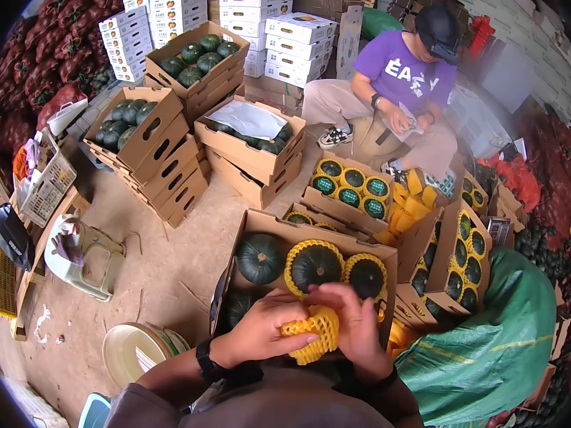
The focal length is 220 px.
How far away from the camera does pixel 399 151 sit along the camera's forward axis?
1113mm

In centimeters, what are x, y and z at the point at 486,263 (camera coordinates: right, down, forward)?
(72.1, 18.5, 52.6)

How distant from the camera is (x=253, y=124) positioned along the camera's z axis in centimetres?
72.3

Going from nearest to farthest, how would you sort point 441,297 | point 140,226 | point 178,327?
1. point 441,297
2. point 178,327
3. point 140,226

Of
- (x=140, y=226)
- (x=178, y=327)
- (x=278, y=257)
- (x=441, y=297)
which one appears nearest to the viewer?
(x=278, y=257)

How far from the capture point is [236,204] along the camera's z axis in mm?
911

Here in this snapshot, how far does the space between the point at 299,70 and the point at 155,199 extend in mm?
906

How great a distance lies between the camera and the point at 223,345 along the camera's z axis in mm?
238

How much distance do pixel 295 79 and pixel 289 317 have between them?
113.3 centimetres

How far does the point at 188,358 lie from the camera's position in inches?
9.15

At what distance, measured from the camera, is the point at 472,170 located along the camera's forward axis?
117.5cm

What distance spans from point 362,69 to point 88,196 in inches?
58.39

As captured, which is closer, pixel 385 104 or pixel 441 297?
pixel 441 297

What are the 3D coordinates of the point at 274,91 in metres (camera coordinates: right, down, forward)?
(-0.067, -0.722, 1.153)

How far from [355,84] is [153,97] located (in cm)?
78.7

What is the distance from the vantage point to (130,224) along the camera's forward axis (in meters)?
0.83

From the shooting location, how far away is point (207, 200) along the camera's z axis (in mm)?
941

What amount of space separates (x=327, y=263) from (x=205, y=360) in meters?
0.29

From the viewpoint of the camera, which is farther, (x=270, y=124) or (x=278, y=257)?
(x=270, y=124)

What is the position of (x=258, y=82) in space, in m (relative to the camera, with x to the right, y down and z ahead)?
(-0.166, -0.783, 1.131)

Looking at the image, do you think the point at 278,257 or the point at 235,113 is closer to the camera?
the point at 278,257

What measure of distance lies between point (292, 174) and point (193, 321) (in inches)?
28.69

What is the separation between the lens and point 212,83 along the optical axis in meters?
0.67
